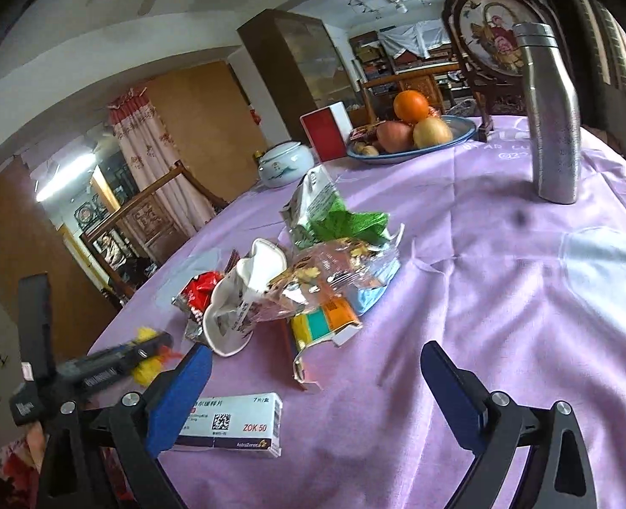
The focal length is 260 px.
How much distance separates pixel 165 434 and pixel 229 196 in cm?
231.9

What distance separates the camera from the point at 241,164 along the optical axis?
2.309 m

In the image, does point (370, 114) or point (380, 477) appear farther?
point (370, 114)

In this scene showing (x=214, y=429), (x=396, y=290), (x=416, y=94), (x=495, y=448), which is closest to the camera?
(x=495, y=448)

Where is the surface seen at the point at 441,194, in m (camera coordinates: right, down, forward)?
(0.167, -0.081, 0.305)

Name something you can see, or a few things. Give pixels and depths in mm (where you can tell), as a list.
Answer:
- crushed white paper cup [240,301]: 182 mm
- clear crinkled wrapper [333,271]
- green-and-white snack bag [328,211]: 211 mm

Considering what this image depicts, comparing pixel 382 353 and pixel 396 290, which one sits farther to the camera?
pixel 396 290

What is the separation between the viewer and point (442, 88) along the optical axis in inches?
117.23

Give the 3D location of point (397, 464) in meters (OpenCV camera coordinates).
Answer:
(0.045, 0.109, 0.099)

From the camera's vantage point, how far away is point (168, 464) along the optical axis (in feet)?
0.452

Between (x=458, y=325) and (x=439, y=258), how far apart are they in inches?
3.06

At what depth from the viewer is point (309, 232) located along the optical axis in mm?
223

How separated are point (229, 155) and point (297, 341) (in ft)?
7.810

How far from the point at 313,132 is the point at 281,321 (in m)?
0.545

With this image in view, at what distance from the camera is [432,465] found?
92 millimetres

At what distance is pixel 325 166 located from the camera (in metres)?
0.620

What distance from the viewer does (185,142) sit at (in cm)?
180.9

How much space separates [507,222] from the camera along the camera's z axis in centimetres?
21.2
